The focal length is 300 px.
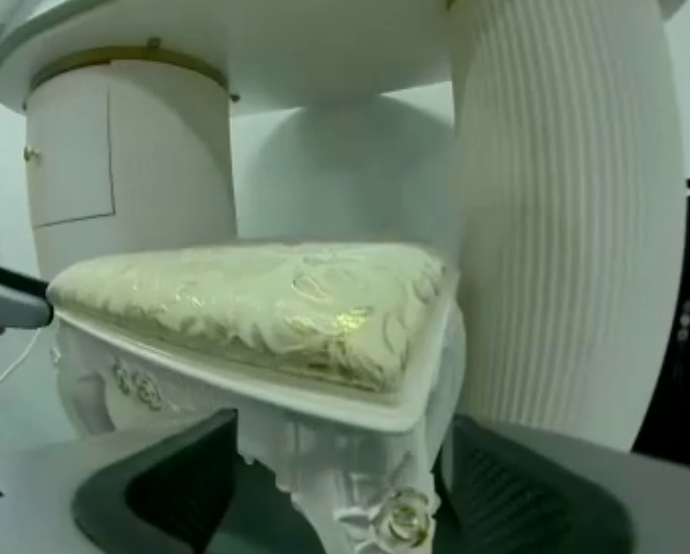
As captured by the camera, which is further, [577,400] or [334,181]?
[334,181]

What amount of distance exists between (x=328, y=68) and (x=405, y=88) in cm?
21.1

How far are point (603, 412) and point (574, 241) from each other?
172 millimetres

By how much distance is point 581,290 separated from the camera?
226mm

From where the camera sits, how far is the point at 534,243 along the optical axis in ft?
0.823

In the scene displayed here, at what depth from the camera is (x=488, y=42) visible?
9.59 inches

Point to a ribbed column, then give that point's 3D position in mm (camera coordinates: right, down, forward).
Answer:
(556, 169), at (186, -94, 224)

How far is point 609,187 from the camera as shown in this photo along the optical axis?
0.657ft

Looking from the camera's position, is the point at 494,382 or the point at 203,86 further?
the point at 203,86

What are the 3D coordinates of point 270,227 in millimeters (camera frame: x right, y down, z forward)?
(-209, -140, 823)

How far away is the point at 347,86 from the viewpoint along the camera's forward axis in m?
0.594

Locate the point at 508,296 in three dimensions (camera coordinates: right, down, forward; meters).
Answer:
(0.168, 0.021, 0.285)

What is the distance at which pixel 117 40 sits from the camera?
29.1 cm

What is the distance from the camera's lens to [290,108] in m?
0.714

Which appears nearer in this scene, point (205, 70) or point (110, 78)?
point (110, 78)

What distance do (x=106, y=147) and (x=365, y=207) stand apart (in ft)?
1.822

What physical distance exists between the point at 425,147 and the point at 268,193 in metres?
0.433

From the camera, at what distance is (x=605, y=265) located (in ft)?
0.689
